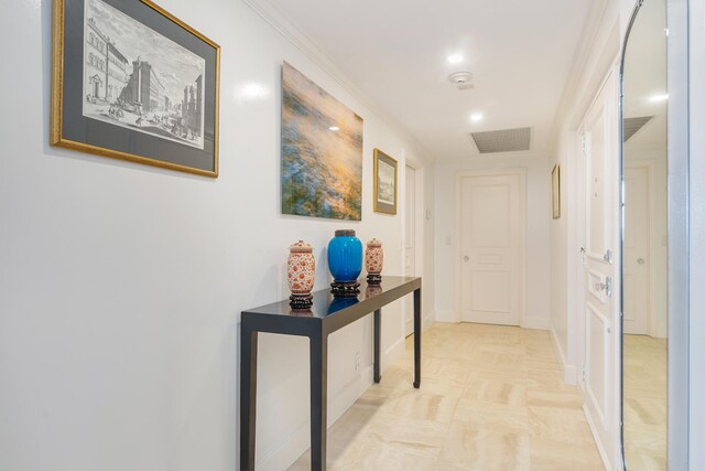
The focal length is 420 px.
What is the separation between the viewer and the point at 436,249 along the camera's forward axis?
227 inches

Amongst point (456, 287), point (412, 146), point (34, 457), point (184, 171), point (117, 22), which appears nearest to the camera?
point (34, 457)

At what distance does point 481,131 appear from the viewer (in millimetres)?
4176

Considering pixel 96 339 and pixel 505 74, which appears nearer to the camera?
pixel 96 339

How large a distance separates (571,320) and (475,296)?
8.26 feet

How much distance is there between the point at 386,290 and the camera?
2.51 meters

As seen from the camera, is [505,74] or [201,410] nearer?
[201,410]

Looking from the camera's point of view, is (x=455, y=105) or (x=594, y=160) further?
(x=455, y=105)

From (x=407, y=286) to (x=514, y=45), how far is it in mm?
1582

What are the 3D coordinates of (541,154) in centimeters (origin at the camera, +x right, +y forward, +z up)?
(234, 523, 100)

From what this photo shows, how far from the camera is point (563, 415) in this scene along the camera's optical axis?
2.71 m

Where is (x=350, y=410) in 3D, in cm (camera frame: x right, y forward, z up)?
(-1, 280, -116)

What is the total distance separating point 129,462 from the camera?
129 cm

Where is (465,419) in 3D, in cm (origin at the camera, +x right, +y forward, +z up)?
(70, 263, -115)

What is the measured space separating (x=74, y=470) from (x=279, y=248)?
115 cm

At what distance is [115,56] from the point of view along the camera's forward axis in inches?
47.6

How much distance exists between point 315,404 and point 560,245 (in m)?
3.04

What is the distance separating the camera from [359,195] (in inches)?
119

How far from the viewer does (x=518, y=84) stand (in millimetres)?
2871

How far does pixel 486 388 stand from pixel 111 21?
3130 millimetres

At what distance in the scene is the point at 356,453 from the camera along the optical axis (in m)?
2.24

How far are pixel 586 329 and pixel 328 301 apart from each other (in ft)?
6.26

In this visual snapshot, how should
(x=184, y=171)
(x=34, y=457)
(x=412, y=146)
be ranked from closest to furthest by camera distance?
(x=34, y=457) → (x=184, y=171) → (x=412, y=146)
